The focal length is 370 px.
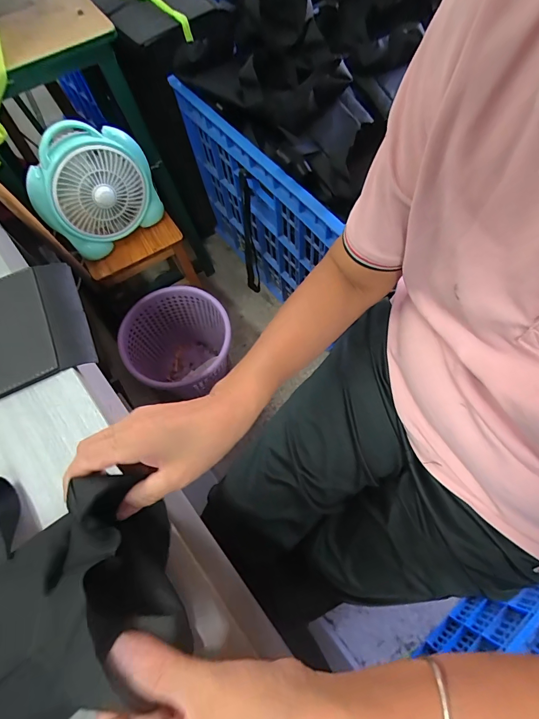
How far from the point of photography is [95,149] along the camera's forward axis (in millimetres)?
701

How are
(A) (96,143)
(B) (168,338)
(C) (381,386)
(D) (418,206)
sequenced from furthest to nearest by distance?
1. (B) (168,338)
2. (A) (96,143)
3. (C) (381,386)
4. (D) (418,206)

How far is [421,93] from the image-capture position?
0.235 metres

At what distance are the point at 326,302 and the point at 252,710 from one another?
0.317 m

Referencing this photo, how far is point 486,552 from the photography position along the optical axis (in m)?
0.396

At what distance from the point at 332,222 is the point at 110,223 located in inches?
19.55

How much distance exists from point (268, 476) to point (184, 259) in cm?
66.4

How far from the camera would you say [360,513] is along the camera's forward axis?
1.632 feet

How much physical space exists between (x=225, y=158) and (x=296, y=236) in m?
0.260

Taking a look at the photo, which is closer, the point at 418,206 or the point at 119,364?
the point at 418,206

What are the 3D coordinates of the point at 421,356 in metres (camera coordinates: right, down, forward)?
(0.159, -0.004, 0.380)

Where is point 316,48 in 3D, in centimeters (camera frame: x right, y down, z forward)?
(9.9, -64.7, 74.8)

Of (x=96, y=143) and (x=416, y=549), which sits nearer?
(x=416, y=549)

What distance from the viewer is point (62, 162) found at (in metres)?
0.681

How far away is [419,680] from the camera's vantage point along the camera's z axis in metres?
0.241

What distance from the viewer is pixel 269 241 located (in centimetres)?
96.4

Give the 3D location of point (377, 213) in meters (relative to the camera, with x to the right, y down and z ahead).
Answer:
(0.094, -0.126, 0.313)

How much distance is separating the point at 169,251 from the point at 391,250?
2.185 feet

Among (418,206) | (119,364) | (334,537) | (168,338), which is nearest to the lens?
(418,206)

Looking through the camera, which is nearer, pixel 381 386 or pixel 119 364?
pixel 381 386

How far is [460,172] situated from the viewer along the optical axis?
9.03 inches

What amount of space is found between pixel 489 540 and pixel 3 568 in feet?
1.475

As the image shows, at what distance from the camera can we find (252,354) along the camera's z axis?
359 millimetres
